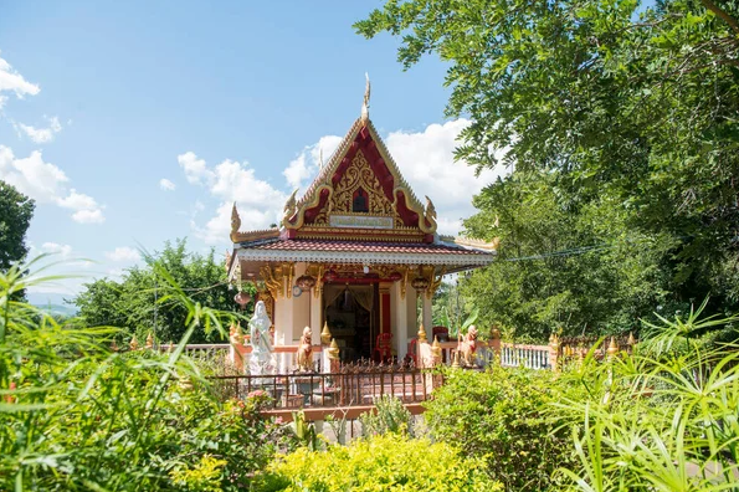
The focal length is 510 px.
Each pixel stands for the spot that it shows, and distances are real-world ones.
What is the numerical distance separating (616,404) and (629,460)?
108cm

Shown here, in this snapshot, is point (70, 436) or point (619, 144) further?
point (619, 144)

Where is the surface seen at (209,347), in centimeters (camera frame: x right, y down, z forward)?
(-466, 294, 1485)

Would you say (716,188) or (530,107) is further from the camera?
(716,188)

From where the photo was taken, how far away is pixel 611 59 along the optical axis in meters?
4.69

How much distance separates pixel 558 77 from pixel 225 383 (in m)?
5.62

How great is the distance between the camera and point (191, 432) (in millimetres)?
2958

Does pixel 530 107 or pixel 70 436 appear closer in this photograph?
pixel 70 436

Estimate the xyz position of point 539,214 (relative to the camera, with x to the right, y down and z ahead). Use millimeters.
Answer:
(5996, -1116, 18007)

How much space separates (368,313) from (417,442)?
451 inches

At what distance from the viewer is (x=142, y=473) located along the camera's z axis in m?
1.93

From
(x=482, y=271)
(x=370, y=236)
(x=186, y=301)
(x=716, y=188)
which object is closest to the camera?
(x=186, y=301)

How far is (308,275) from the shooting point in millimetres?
11944

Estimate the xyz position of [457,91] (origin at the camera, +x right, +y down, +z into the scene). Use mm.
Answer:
(970, -1702, 5622)

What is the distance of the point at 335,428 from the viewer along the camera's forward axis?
22.7 ft

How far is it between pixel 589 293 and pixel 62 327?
60.3ft

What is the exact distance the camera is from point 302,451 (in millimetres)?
3927

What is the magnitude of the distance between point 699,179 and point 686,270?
13.2 feet

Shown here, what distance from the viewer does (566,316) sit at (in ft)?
59.3

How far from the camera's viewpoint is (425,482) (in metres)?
3.41

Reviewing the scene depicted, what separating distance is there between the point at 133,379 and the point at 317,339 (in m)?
9.59

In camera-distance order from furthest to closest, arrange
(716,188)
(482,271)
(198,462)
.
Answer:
(482,271) → (716,188) → (198,462)

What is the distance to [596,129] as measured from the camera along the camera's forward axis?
5222 millimetres
